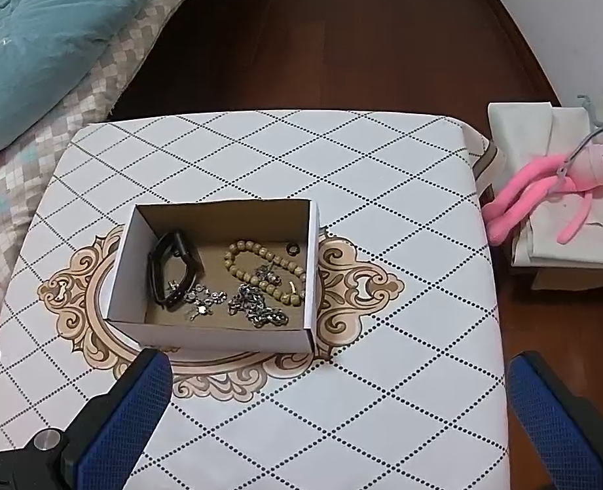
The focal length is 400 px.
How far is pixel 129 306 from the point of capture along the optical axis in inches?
13.84

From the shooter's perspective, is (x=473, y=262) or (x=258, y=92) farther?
(x=258, y=92)

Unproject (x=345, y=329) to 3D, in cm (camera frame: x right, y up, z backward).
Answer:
(4.0, -7.7, -36.5)

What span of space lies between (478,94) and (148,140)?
3.481 feet

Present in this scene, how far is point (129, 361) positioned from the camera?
36.4 centimetres

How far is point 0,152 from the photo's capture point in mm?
487

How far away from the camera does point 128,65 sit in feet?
2.196

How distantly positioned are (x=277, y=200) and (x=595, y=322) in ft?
2.710

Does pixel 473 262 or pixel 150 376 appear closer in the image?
pixel 150 376

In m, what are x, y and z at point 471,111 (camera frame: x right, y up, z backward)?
(0.515, 0.409, -1.111)

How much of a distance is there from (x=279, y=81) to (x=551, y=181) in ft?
2.867

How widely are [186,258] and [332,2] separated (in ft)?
4.992

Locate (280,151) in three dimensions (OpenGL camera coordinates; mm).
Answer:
(-26, 112, -477)

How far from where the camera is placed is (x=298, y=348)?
33.9 cm

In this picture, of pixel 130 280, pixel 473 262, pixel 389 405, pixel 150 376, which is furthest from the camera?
pixel 473 262

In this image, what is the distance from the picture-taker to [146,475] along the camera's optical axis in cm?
30.8

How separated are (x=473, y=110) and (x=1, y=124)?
1.198 metres

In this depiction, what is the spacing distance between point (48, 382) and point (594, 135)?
3.338 feet

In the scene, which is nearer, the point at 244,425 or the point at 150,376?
the point at 150,376

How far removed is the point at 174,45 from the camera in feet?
4.586

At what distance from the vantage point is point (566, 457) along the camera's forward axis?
0.219 ft

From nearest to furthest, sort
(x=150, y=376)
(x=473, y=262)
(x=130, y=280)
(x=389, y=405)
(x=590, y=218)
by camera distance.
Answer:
(x=150, y=376) → (x=389, y=405) → (x=130, y=280) → (x=473, y=262) → (x=590, y=218)

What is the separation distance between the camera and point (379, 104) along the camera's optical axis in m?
1.138
